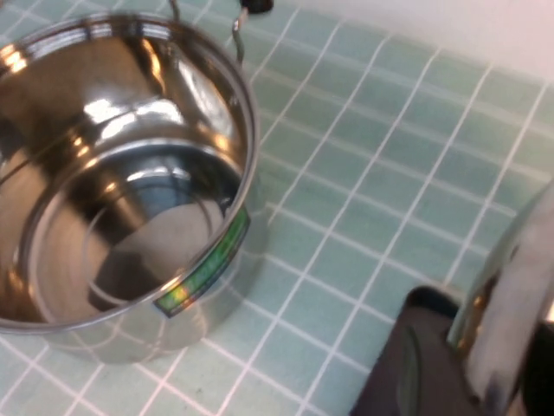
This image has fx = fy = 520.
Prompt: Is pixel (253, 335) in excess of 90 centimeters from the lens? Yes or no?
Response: No.

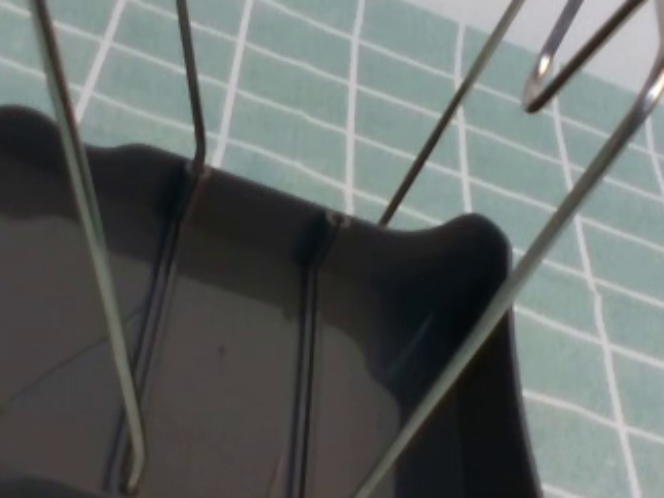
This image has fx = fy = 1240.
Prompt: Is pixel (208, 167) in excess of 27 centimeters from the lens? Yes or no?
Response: Yes.

